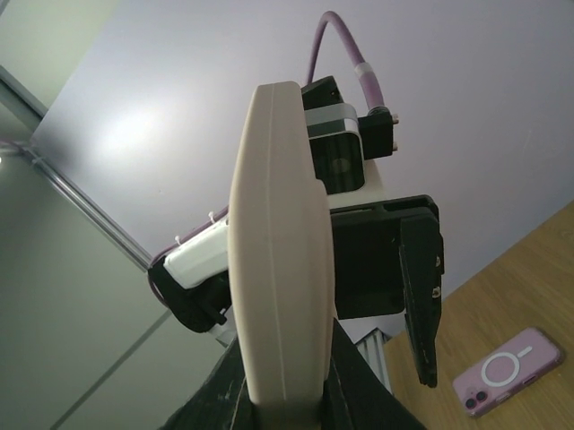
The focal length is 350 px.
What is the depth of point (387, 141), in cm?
17.7
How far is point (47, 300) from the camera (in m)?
0.964
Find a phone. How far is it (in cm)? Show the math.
Location: (529, 356)
Endpoints: (461, 401), (550, 341)
Apparent size = sqrt((550 - 461)^2 + (401 - 341)^2) = 107 px
Physical size: about 14.7 cm
Depth = focal length * physical size / apparent size = 350 * 14.7 / 107 = 48.1 cm
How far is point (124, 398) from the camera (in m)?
1.031
